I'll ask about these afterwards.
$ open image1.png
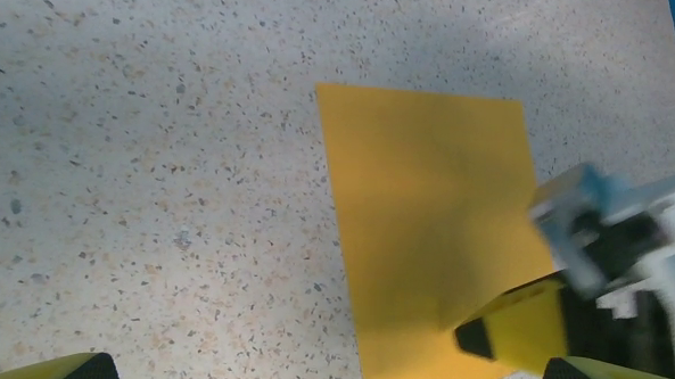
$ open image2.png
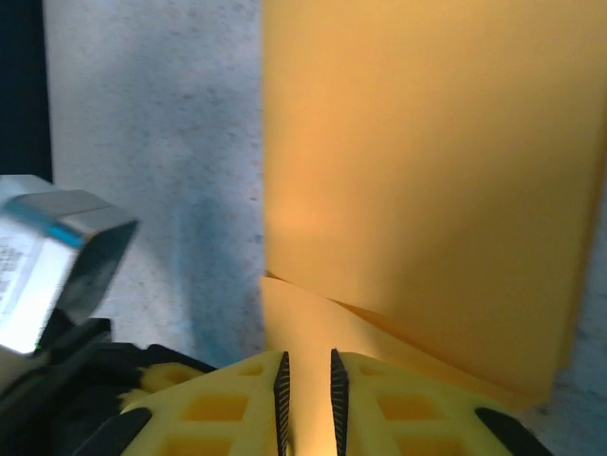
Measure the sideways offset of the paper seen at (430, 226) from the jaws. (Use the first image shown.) right by 6.4cm
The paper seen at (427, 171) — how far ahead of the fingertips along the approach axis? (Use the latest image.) 2.0cm
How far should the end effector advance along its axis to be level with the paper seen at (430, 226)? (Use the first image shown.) 18.0cm
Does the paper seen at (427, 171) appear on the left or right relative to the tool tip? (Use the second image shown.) right
